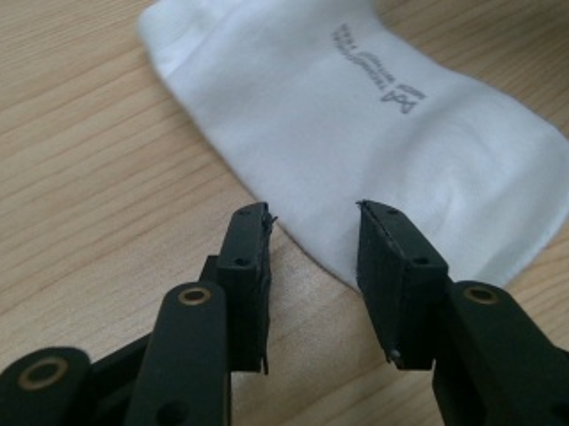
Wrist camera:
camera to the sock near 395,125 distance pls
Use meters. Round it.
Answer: Approximately 0.13 meters.
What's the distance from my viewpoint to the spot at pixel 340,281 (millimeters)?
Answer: It's about 112 millimeters away.
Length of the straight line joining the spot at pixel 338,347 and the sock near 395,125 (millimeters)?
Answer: It comes to 74 millimeters.
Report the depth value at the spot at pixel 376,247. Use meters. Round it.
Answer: 0.08 meters from the camera.
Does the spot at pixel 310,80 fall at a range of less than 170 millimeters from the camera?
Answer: Yes
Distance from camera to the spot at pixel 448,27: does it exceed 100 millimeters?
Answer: Yes
